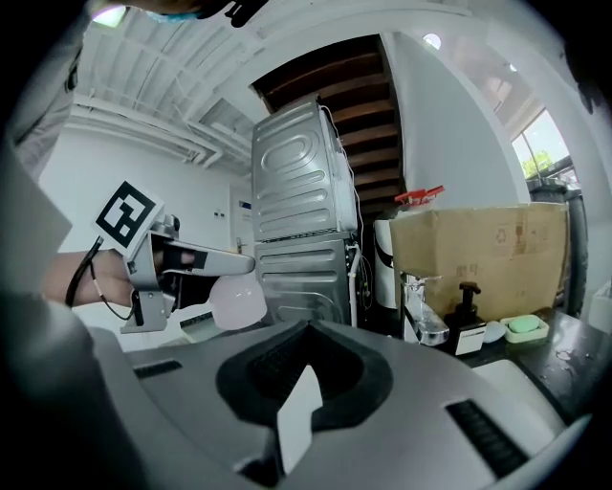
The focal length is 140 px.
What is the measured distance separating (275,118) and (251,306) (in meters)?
1.022

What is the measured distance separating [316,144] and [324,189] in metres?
0.250

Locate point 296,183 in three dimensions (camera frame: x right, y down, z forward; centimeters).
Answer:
(-4.4, -31.4, 64.7)

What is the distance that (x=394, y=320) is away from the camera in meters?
0.950

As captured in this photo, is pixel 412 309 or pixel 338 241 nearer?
pixel 412 309

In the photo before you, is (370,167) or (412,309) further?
(370,167)

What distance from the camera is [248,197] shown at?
257.0cm

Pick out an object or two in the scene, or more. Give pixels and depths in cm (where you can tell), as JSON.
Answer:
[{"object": "bottle", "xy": [238, 301], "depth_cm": 17.6}, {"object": "soap dispenser", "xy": [468, 321]}]

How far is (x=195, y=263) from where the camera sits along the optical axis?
0.137 m

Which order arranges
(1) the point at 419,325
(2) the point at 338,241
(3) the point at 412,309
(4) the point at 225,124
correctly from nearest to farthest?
(1) the point at 419,325 → (3) the point at 412,309 → (2) the point at 338,241 → (4) the point at 225,124

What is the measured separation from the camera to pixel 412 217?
321 mm

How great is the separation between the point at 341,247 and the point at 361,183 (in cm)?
150.5

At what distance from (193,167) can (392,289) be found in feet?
9.454

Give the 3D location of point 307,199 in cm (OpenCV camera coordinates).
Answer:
(0.6, -22.5, 63.0)

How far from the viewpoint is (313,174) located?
2.021ft

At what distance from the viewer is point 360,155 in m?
1.474

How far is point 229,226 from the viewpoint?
2215 millimetres

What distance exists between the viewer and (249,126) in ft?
4.958
